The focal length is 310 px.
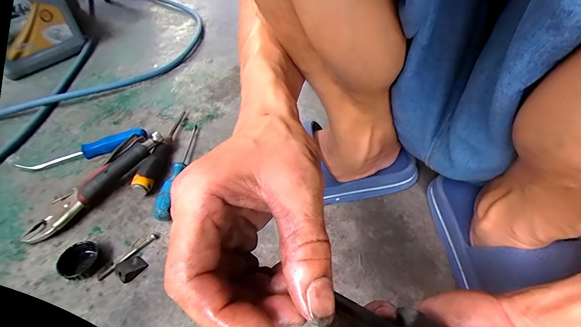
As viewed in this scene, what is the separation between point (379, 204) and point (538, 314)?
0.842 ft

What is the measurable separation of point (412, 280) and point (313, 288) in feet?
0.866

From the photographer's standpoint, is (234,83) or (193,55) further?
(193,55)

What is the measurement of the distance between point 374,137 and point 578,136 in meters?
0.243

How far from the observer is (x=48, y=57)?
72.8 cm

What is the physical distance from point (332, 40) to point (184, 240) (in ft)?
0.462

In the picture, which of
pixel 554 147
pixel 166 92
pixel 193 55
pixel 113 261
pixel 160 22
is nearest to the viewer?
pixel 554 147

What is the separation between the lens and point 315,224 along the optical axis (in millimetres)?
145

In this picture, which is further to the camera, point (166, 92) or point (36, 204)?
point (166, 92)

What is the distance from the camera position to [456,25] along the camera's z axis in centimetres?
20.1

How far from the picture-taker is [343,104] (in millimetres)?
307

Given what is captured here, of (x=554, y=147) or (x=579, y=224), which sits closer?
(x=554, y=147)

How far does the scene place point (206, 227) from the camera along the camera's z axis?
0.136 m

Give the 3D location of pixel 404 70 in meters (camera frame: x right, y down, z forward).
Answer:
(0.086, -0.070, 0.235)

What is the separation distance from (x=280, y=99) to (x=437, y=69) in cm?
12.5

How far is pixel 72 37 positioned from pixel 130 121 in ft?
1.267

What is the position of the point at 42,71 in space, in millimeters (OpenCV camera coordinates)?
(-570, -211, 716)

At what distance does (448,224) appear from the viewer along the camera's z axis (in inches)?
14.65

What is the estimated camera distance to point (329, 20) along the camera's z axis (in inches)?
6.98

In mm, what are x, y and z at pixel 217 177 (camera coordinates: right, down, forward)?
(-34, 6, 146)

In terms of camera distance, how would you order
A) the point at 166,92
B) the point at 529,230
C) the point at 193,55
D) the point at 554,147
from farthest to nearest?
the point at 193,55 → the point at 166,92 → the point at 529,230 → the point at 554,147

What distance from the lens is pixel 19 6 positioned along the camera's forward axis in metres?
0.633

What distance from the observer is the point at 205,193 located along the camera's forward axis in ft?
0.462
